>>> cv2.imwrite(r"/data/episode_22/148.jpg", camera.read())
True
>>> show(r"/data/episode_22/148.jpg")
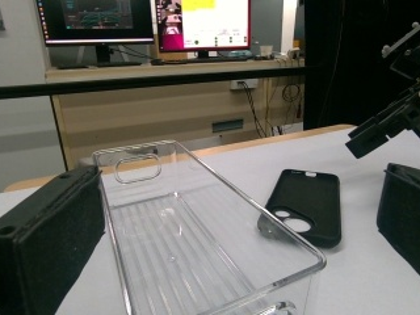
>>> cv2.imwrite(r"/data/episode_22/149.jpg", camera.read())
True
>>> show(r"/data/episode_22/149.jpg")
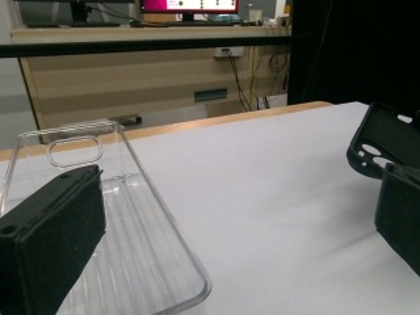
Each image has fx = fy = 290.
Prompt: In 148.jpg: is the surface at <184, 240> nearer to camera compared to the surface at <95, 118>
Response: Yes.

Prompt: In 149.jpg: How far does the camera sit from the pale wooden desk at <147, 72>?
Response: 144.7 cm.

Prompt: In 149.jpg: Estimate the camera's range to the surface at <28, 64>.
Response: 121.6 cm.

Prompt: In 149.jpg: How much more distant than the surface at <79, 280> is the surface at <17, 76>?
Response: 97.1 cm.

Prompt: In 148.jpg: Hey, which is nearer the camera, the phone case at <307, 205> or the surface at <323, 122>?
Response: The phone case at <307, 205>.

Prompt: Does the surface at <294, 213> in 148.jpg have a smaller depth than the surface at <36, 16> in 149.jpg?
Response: Yes.

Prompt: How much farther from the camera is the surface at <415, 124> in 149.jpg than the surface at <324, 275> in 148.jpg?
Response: 8.2 cm.

